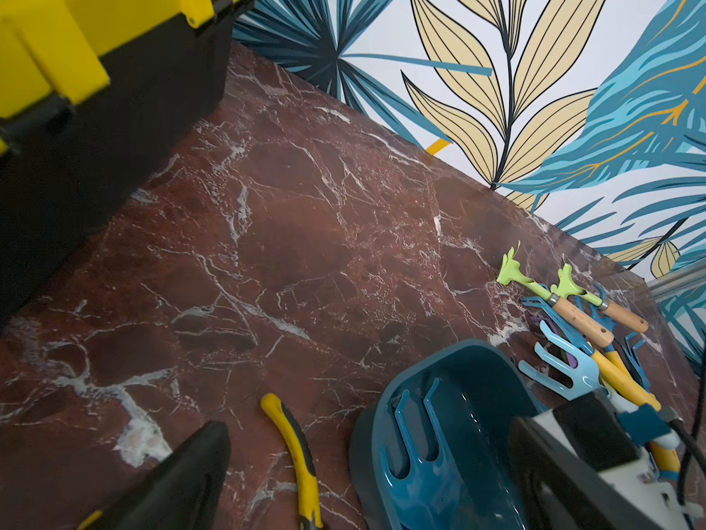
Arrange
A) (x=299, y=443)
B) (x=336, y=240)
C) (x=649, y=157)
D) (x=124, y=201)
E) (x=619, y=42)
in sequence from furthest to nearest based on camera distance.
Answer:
(x=649, y=157)
(x=619, y=42)
(x=336, y=240)
(x=124, y=201)
(x=299, y=443)

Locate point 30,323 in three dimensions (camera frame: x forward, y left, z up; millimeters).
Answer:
(192, 196, -33)

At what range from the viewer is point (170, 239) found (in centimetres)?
25.3

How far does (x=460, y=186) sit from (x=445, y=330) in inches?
10.89

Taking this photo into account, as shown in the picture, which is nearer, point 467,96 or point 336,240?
point 336,240

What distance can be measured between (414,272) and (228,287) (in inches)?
8.16

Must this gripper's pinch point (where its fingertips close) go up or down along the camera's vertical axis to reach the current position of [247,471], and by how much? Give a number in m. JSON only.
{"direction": "down", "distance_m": 0.077}

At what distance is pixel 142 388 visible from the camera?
199 mm

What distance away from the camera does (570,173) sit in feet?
1.698

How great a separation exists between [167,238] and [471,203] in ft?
1.432

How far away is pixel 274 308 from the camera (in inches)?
10.31

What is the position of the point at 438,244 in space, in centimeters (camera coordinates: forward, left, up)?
(40.5, -11.9, 2.6)

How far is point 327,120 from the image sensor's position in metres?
0.431

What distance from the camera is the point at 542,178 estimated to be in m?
0.531

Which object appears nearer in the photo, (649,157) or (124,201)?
(124,201)

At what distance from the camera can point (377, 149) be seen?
450 millimetres

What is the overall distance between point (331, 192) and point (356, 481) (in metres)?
0.273

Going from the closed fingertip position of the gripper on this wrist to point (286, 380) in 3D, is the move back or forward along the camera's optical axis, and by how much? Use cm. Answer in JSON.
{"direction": "forward", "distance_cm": 14.2}

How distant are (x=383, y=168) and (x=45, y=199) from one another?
1.155 ft

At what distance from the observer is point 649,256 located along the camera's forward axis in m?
0.643

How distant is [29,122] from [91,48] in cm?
4.6

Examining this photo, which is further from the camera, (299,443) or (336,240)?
(336,240)

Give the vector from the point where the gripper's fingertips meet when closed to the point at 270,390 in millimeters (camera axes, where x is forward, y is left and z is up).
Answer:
(134, 67, -39)

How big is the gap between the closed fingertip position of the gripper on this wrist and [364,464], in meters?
0.127

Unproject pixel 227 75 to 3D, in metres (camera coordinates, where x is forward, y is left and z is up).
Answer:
(0.383, 0.157, 0.225)

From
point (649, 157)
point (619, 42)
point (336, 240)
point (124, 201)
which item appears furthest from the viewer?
point (649, 157)

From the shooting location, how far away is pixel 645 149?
0.472 m
